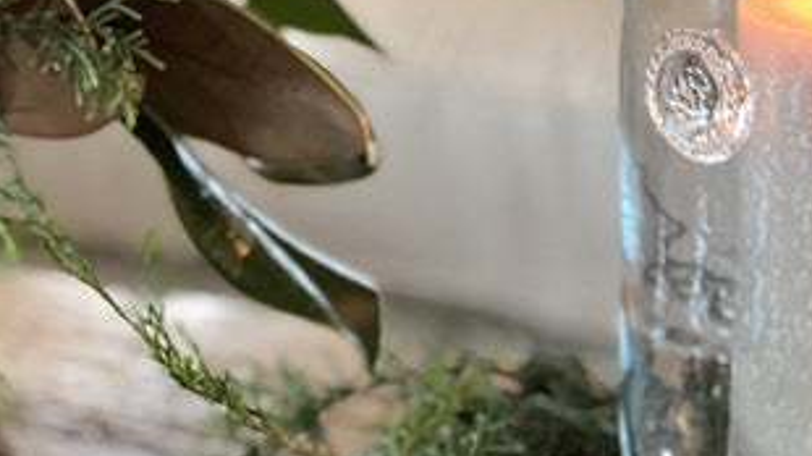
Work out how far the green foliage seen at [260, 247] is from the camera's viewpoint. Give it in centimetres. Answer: Measured from the camera, the green foliage seen at [260, 247] is 98.6 cm away.
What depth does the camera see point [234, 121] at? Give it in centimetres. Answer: Point [234, 121] lies at roughly 96.1 cm from the camera.
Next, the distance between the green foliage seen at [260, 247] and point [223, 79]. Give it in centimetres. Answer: A straight line from the green foliage seen at [260, 247] to point [223, 79] would be 5.1 cm long.
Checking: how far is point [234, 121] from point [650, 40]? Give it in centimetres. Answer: As the crow flies, point [234, 121] to point [650, 40] is 13.3 cm.
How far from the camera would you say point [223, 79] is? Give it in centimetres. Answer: The depth of point [223, 79] is 96.0 cm.
